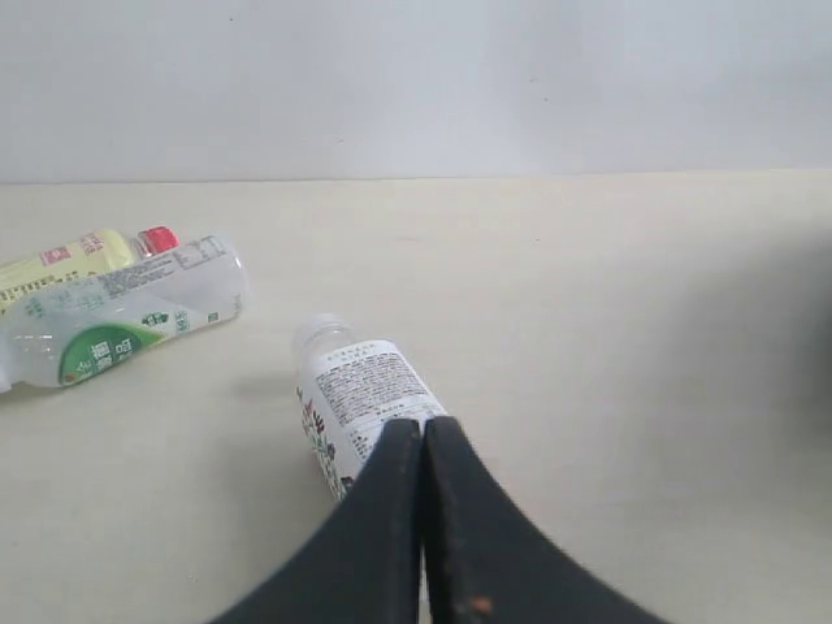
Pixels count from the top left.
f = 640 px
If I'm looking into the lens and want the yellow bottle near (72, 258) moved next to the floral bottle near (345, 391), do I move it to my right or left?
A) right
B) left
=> B
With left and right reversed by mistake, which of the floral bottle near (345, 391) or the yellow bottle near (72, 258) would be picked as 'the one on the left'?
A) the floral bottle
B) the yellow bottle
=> A
